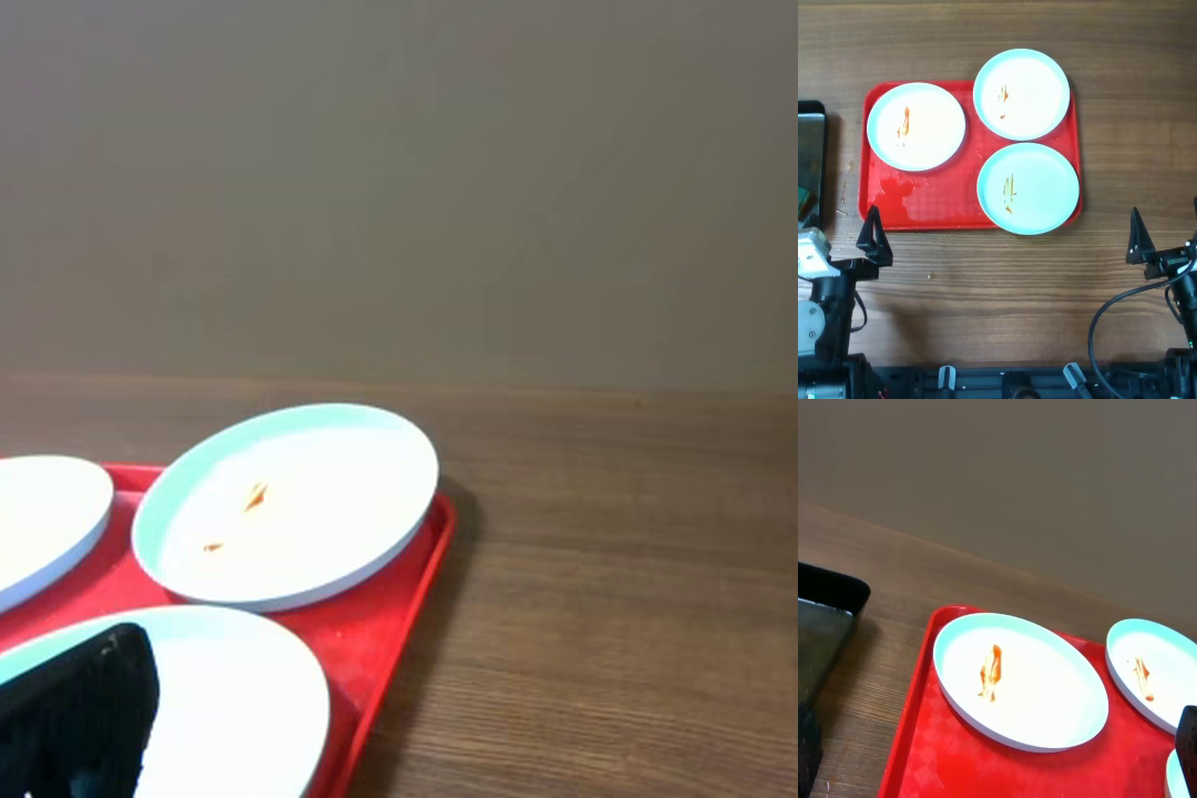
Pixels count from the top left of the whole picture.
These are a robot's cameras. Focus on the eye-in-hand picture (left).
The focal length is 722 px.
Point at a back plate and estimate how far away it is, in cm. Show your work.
Position in the image: (286, 504)
Edge pixels: (137, 559), (436, 459)
Span in pixels = √((436 - 137)² + (559 - 459)²) = 315 px
Physical span ≈ 17.8 cm
Depth = focal length × physical span / span in pixels = 722 × 17.8 / 315 = 40.8 cm
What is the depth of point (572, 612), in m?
0.37
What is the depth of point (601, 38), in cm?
51.1
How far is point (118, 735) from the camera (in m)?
0.09
